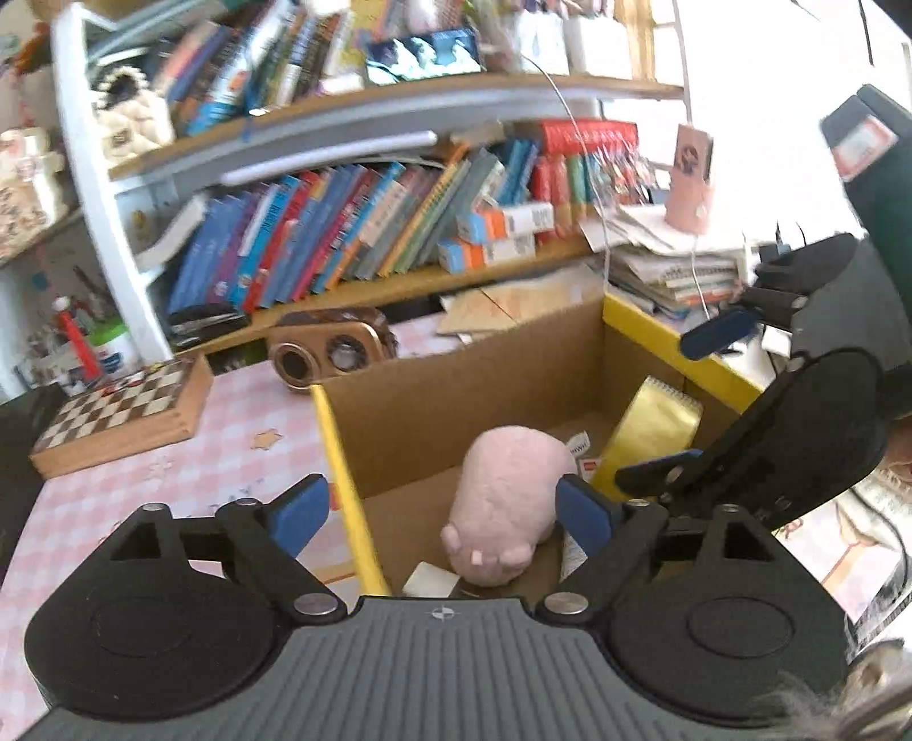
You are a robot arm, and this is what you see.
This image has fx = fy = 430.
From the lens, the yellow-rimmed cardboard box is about 12.7 inches away.
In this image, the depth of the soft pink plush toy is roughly 9.0 inches.
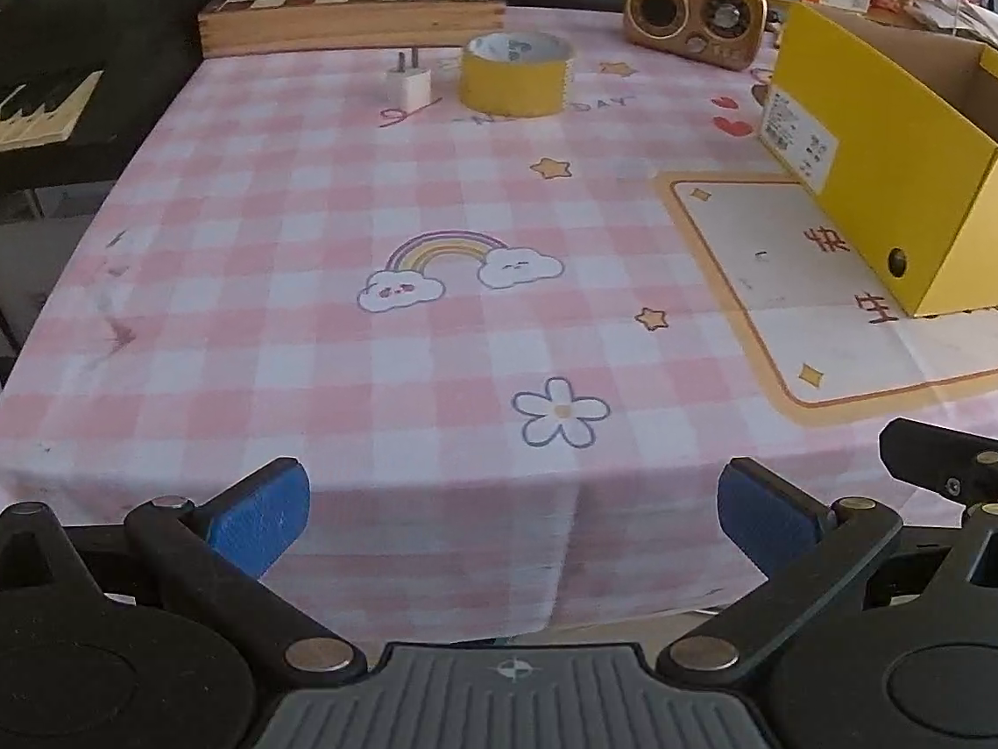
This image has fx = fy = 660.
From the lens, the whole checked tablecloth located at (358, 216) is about 14.2 inches away.
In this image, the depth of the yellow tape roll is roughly 17.3 inches.
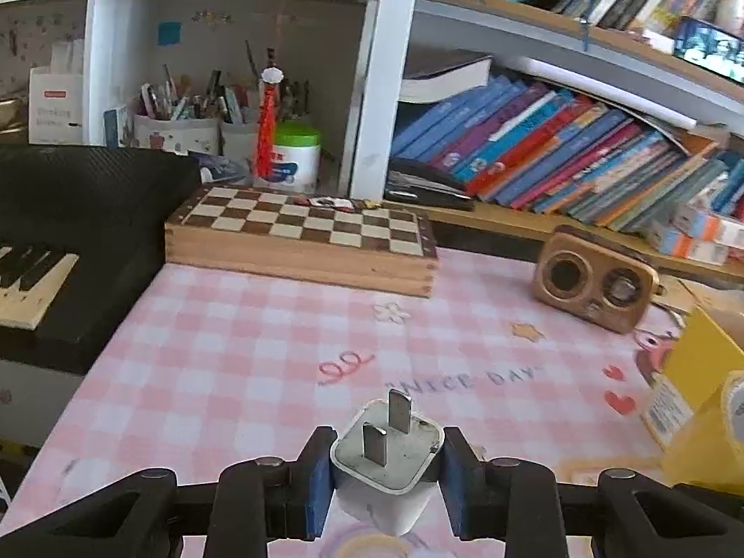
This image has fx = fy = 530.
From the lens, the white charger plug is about 4.9 inches away.
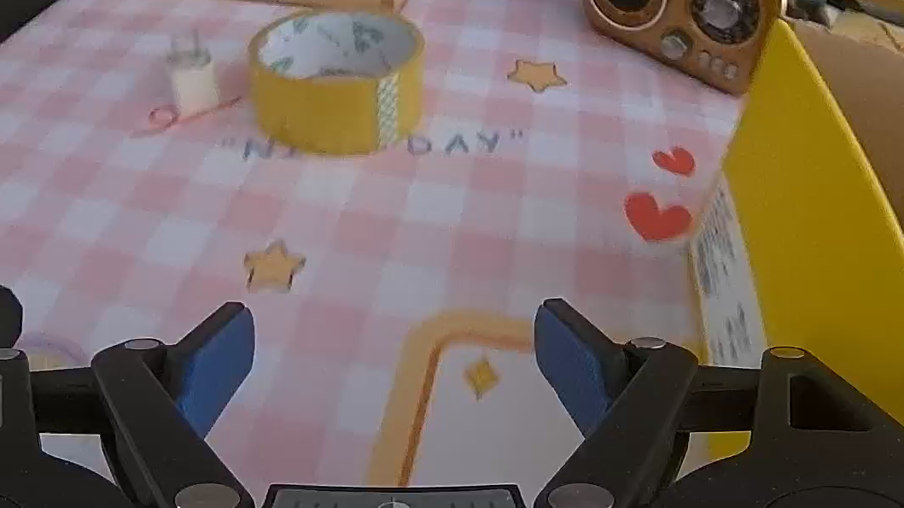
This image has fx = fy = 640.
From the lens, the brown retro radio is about 14.0 inches away.
